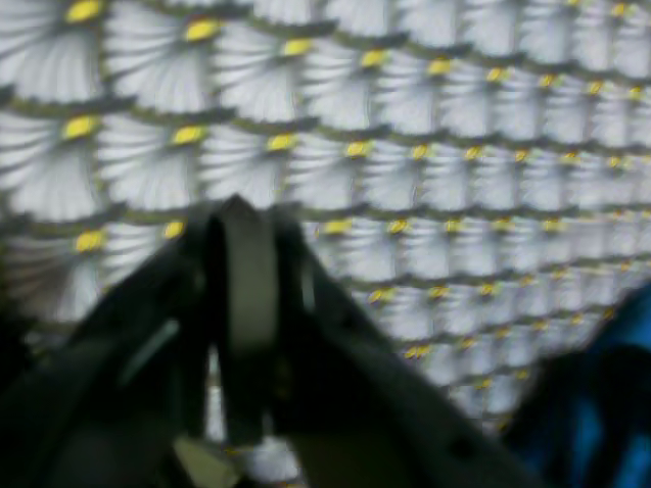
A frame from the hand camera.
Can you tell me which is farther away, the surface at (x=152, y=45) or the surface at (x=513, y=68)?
surface at (x=513, y=68)
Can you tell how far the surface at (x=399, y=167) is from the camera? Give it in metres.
0.193
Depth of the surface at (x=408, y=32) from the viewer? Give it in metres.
0.176
